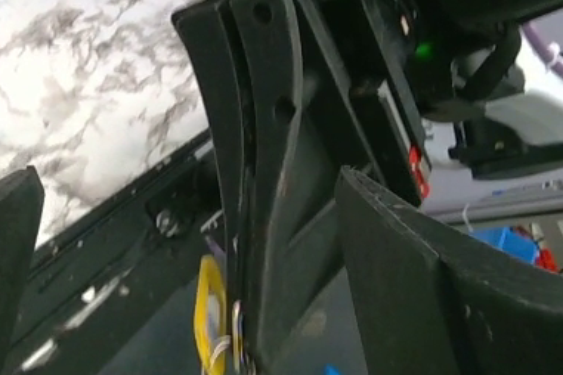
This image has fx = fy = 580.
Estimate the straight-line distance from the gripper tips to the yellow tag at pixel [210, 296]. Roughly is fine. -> About 6 cm
